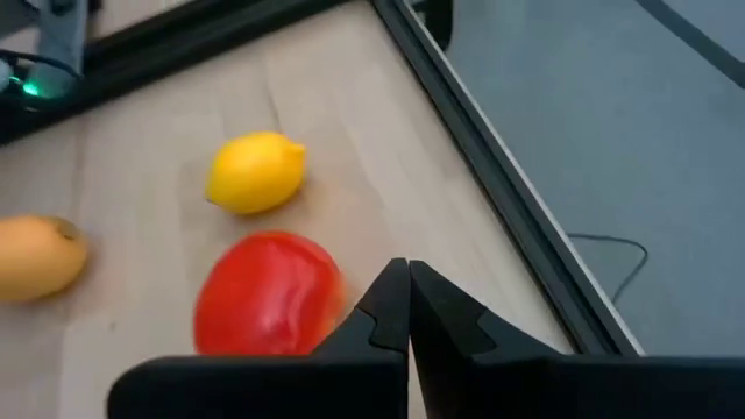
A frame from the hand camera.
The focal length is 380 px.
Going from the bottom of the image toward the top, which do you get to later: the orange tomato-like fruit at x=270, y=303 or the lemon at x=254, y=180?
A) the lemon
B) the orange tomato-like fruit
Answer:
A
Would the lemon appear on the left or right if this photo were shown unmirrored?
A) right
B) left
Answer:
B
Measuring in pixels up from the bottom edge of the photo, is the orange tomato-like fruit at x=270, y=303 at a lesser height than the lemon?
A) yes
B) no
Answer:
A
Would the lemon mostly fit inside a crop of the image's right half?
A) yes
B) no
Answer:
B
